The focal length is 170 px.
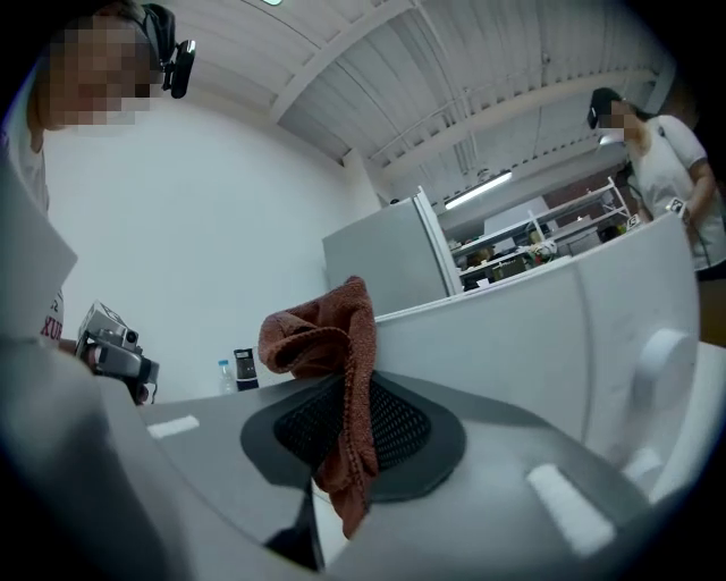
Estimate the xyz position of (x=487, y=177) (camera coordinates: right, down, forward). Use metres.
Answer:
(2.243, -1.941, 2.334)

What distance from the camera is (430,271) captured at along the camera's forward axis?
0.641 metres

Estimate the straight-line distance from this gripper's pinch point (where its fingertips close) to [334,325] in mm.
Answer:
30

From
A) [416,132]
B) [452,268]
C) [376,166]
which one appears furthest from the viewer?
[376,166]

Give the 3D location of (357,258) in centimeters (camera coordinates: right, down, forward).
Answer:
(-1.4, -13.4, 79.3)

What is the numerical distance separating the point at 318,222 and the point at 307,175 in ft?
1.611

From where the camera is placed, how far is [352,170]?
1.681m

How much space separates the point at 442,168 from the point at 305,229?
2563 millimetres

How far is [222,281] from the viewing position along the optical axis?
568 millimetres

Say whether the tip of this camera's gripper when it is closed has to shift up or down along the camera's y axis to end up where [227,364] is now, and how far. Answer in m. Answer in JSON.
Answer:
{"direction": "down", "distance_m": 0.210}

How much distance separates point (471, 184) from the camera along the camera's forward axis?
8.828 feet

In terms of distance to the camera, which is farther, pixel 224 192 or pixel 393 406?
pixel 224 192

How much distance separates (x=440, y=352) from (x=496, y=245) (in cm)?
420.9

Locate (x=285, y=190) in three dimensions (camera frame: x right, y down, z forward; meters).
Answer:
(-0.492, -0.631, 0.981)

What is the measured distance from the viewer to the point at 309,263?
3.117ft

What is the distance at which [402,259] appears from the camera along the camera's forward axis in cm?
70.0

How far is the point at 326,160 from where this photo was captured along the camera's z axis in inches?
60.55

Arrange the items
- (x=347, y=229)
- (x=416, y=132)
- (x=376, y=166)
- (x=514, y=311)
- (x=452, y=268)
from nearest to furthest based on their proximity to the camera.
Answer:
(x=514, y=311), (x=452, y=268), (x=347, y=229), (x=416, y=132), (x=376, y=166)

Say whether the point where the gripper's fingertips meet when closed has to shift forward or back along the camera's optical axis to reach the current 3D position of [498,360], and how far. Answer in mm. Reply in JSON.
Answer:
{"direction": "back", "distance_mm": 38}

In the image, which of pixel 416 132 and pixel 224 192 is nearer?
pixel 224 192

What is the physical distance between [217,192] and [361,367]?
1.005 meters

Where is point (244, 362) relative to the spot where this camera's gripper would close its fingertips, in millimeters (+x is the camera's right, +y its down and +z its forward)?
(-383, 201, 377)

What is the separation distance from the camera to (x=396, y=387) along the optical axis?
8.1 cm

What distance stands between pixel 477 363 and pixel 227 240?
87.6 centimetres

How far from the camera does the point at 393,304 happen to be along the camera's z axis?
0.697m

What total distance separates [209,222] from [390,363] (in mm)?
878

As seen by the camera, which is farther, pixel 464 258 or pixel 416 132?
pixel 464 258
